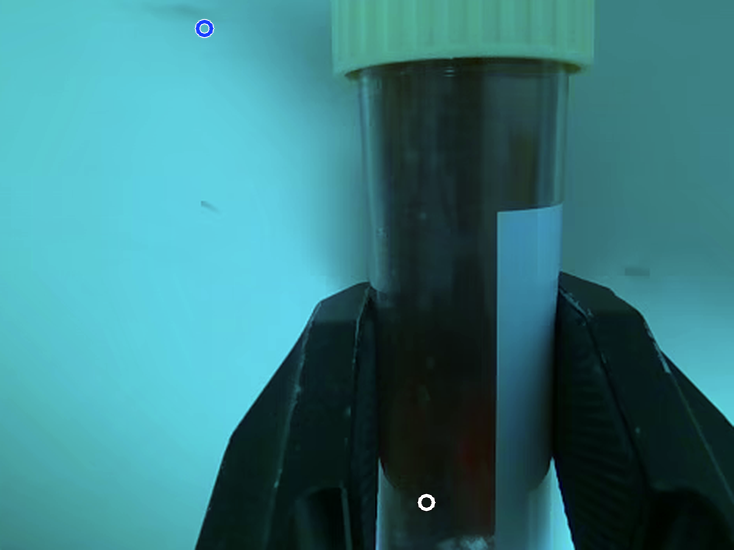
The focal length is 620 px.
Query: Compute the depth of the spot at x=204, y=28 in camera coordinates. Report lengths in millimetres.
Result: 102 mm
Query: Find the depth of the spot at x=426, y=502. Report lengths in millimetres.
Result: 81 mm
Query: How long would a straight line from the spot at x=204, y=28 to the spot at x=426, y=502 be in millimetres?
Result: 82 mm
